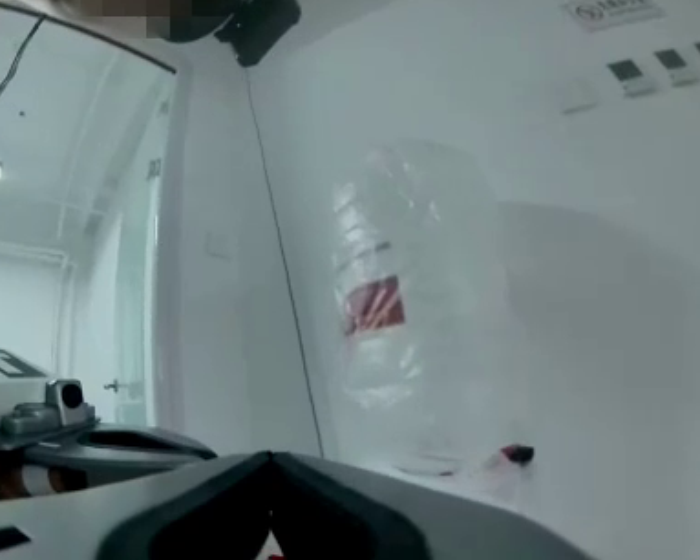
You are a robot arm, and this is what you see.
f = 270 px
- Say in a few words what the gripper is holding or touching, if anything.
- nothing clearly visible
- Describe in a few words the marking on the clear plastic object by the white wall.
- a red rectangular patch
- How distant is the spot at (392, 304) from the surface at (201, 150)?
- 94.0 centimeters.
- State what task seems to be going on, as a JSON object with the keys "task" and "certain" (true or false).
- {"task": "possibly approaching or handling a clear plastic package", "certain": false}
